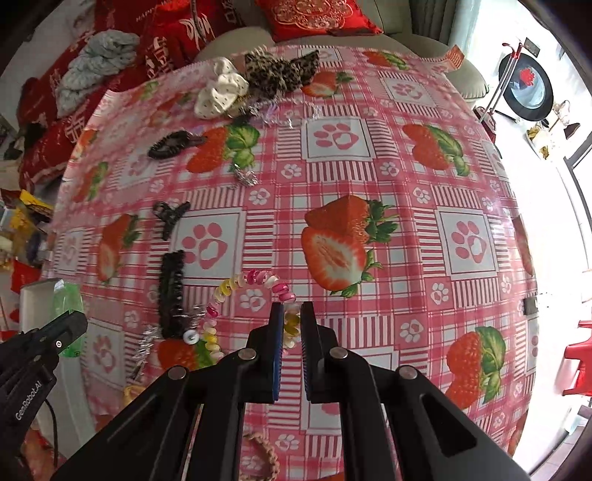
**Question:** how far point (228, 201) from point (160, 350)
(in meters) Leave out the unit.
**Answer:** 0.156

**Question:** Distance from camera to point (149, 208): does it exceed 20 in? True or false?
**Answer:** False

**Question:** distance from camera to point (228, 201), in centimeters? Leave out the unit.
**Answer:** 20.8

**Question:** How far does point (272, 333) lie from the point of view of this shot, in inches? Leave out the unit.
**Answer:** 3.5

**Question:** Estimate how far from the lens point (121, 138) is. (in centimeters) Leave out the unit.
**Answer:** 28.3

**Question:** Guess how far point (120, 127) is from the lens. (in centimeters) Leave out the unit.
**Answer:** 29.9

